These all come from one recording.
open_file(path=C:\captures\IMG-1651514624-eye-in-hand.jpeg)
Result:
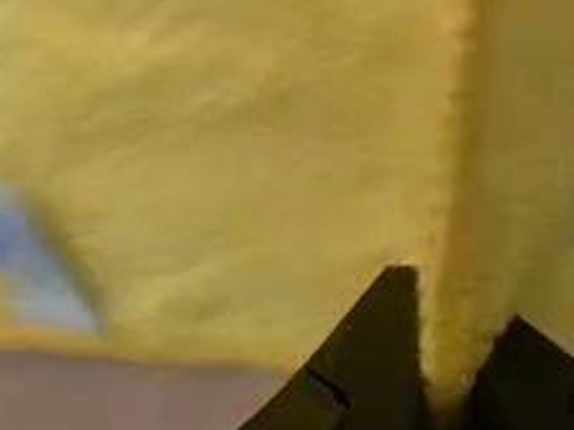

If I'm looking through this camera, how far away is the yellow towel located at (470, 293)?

3.6 inches, roughly.

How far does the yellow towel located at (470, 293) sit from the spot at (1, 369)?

Approximately 4.9 inches.

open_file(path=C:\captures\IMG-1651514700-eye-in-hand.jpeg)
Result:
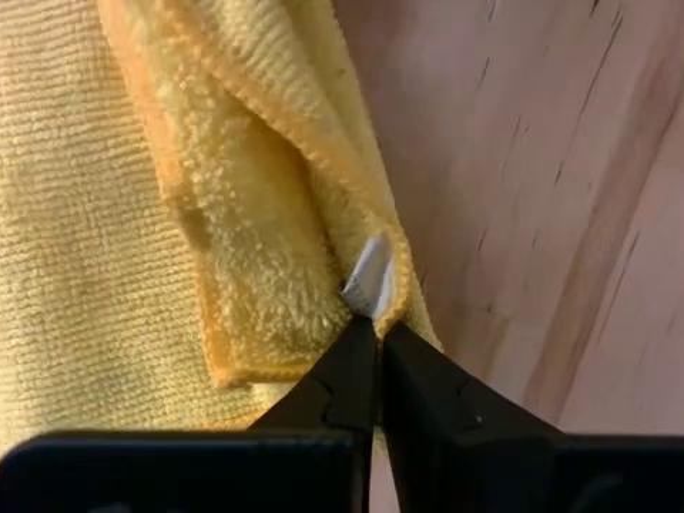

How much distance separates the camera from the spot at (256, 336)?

Around 3.9 inches.

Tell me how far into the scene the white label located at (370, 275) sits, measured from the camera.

Estimated at 3.8 inches.

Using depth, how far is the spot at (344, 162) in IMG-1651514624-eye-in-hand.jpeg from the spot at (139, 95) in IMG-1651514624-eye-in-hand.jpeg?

Around 1.7 inches.

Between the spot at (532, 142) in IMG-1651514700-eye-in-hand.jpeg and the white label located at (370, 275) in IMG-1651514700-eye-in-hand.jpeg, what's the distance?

Close to 1.7 inches.

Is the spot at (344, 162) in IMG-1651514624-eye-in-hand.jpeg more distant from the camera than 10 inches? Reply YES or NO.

NO

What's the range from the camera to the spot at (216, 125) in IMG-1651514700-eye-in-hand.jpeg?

Roughly 3.6 inches from the viewpoint.

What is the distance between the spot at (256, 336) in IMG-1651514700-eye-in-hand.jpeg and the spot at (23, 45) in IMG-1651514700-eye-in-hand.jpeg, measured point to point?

It's about 3.0 inches.

